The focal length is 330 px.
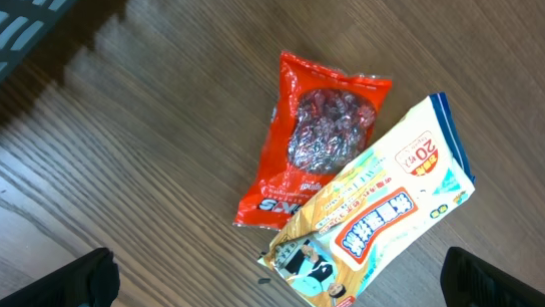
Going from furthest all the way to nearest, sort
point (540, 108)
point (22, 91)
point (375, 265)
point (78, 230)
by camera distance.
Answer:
1. point (540, 108)
2. point (375, 265)
3. point (78, 230)
4. point (22, 91)

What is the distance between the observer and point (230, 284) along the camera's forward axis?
0.330 meters

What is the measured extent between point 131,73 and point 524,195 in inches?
17.15

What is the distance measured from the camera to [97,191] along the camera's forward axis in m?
0.291

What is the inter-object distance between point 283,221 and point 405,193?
115 millimetres

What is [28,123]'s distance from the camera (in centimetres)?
27.2

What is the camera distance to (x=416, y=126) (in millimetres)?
274

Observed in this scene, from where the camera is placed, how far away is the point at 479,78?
0.328 m

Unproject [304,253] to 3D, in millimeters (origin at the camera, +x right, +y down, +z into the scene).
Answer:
(27, 85, 278)

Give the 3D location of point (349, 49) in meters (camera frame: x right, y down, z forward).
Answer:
(0.072, -0.097, 0.302)

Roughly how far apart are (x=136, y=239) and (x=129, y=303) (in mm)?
68

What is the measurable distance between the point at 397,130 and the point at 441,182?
6.7 cm

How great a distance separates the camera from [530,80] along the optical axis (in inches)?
13.28

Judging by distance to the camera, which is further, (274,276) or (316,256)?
(274,276)

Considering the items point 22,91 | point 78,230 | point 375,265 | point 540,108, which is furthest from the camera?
point 540,108

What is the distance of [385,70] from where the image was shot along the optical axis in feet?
1.021

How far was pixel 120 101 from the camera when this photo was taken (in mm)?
280

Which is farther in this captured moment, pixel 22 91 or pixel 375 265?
pixel 375 265

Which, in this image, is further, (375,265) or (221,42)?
(375,265)

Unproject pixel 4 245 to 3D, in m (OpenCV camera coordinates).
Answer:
(-0.235, 0.080, 0.289)

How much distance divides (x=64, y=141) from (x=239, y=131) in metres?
0.149

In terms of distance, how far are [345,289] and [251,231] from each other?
0.349ft

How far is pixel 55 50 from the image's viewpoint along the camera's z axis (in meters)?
0.264
